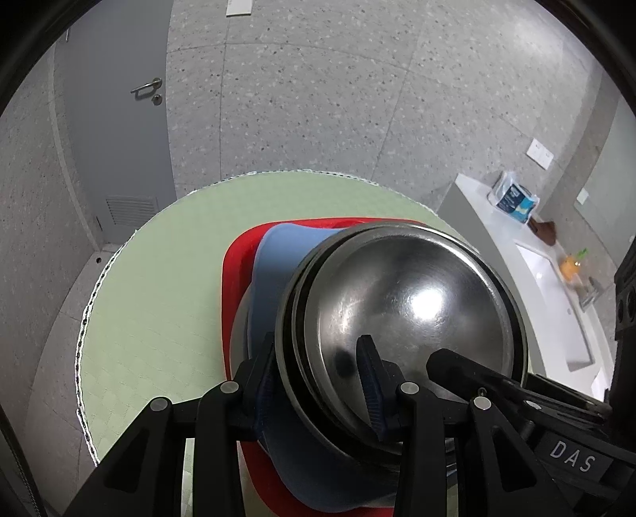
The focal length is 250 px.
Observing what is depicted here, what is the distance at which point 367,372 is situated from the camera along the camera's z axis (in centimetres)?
9.1

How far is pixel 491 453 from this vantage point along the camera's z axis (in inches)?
1.65

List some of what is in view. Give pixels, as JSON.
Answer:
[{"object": "round green table", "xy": [159, 278]}, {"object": "blue plate", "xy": [286, 258]}, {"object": "orange bottle", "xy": [571, 268]}, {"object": "grey door", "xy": [119, 119]}, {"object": "blue packet", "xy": [513, 197]}, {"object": "red tray", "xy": [235, 278]}]

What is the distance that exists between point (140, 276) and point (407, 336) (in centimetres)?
32.8

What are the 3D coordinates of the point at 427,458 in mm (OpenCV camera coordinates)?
(25, 46, 45)

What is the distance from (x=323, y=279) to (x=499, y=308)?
13.5cm

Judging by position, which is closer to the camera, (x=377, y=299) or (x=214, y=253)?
(x=377, y=299)

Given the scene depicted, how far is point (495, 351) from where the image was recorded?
0.139 metres

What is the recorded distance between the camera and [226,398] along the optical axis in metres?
0.068

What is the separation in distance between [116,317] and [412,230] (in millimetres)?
335

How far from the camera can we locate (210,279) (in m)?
0.298

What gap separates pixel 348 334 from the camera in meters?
0.136

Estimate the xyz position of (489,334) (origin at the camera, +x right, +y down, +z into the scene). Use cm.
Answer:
(12.0, 4.6, 14.8)

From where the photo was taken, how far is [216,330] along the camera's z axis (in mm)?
258

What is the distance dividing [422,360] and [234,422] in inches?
4.91

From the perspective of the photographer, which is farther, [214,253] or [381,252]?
[214,253]

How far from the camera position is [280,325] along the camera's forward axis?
0.350 ft

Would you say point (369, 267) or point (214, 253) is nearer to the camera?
point (369, 267)
